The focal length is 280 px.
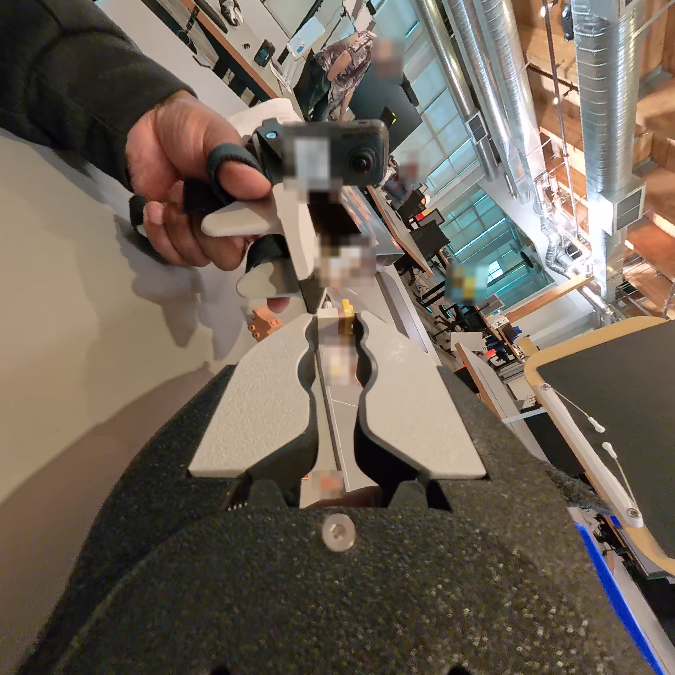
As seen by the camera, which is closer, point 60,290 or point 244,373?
point 244,373

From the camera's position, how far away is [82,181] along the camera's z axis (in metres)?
0.212

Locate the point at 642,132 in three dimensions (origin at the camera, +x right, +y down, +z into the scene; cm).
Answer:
(347.1, -233.7, 322.7)

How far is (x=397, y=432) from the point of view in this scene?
72 mm

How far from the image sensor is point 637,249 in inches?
162.85

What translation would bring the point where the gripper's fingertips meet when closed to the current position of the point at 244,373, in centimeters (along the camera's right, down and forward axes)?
(-3.0, 2.1, -5.4)

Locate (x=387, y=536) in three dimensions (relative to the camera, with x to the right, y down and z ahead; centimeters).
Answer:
(0.9, 3.5, 4.9)

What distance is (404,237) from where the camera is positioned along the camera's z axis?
2.706 metres

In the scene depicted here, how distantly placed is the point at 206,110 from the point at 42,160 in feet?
0.395

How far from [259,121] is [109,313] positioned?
384mm

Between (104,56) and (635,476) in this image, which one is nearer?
(104,56)

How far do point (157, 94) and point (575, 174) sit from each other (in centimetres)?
618.1

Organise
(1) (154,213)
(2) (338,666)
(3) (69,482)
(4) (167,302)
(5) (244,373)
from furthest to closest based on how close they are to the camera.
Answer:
(4) (167,302)
(1) (154,213)
(3) (69,482)
(5) (244,373)
(2) (338,666)

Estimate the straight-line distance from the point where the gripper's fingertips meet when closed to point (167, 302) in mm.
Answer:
143

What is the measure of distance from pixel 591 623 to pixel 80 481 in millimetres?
176

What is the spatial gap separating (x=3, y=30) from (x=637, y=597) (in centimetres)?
251.6

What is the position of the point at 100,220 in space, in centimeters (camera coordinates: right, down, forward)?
(-17.2, -8.4, 20.5)

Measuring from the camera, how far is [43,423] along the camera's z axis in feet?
0.420

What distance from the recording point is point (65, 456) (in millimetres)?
128

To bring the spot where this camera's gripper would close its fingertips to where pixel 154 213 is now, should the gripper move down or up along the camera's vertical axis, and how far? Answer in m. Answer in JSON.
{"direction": "up", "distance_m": 0.071}

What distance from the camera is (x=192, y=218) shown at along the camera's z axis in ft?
0.605

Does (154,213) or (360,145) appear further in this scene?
(360,145)

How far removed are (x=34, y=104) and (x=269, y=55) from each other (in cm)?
198.3

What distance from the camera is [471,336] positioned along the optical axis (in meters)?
4.263

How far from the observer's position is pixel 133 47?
0.192 m

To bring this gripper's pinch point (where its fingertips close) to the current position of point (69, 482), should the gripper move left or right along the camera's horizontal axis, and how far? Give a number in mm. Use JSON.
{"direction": "left", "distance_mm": 117}

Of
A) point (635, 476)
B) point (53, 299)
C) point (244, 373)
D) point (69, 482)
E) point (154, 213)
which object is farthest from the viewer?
point (635, 476)
